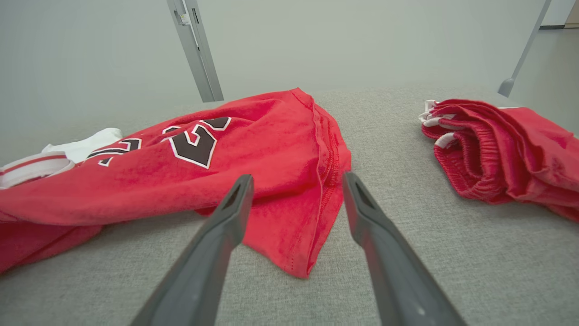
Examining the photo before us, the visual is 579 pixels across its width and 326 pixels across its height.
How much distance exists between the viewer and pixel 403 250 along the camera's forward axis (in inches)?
2.69

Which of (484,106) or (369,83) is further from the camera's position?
(369,83)

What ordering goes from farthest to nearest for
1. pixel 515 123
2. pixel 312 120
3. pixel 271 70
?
pixel 271 70
pixel 312 120
pixel 515 123

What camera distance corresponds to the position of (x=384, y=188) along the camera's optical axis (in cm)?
20.8

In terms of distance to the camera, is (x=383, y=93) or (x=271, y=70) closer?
(x=383, y=93)

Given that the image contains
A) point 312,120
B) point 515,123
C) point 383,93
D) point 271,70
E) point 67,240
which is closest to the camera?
point 515,123

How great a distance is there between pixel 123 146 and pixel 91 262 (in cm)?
11.0

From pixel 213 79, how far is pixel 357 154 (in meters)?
0.605

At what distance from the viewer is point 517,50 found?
667mm

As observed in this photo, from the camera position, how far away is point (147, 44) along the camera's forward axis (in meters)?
0.630

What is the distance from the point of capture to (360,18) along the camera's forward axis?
609mm

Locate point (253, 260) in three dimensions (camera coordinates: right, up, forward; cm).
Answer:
(-2.6, -7.3, 16.6)

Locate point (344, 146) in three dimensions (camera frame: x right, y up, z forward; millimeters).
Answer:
(57, 16, 228)

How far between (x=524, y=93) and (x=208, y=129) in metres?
1.045

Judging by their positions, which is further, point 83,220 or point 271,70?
point 271,70

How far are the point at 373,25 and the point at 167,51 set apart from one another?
59.8 cm

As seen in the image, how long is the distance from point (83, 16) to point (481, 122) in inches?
35.58

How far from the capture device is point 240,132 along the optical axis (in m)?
0.257

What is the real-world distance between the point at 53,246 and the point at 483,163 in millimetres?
354

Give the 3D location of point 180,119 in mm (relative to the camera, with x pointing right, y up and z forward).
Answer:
(-134, 53, 275)

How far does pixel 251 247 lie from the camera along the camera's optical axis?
6.79 inches

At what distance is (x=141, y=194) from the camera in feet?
0.582

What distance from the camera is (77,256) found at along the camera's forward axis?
0.589 feet
